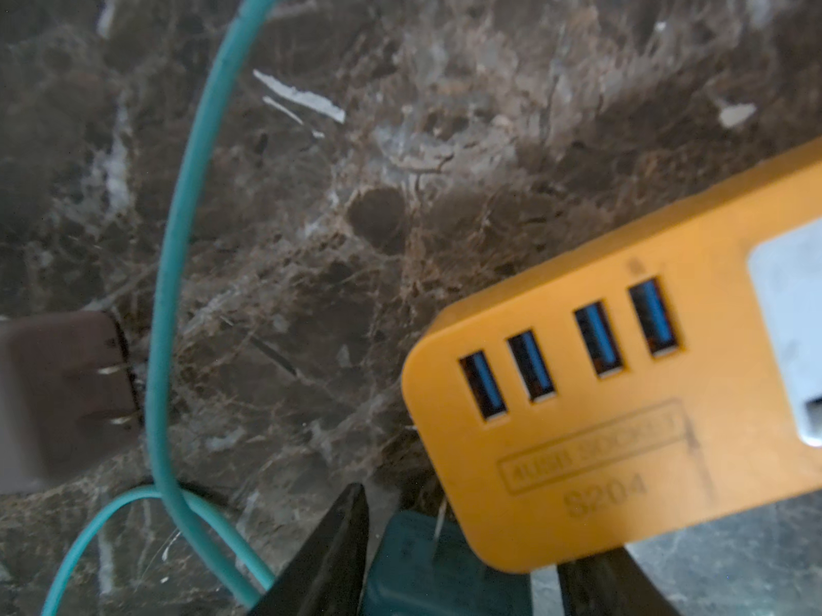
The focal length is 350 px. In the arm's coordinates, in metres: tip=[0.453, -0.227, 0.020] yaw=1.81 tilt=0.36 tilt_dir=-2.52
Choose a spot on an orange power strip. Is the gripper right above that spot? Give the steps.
Orange power strip: pixel (692, 372)
Where the gripper would land: (459, 491)
Error right in the image ≈ 0.044 m
Error up in the image ≈ 0.045 m
Image right, in the arm's axes = (cos(yaw), sin(yaw)) = (cos(1.81), sin(1.81)) = (-0.237, 0.972)
Image up, in the arm's axes = (-sin(yaw), cos(yaw)) = (-0.972, -0.237)
Move = error right × image right + error up × image up = 0.044 × (-0.237, 0.972) + 0.045 × (-0.972, -0.237) = (-0.054, 0.032) m
New position = tip + move = (0.453, -0.227) + (-0.054, 0.032) = (0.399, -0.195) m
Distance to move = √((-0.054)² + 0.032²) = 0.063 m
Lined up (within 0.02 m)? 0.063 ≥ 0.02, so no
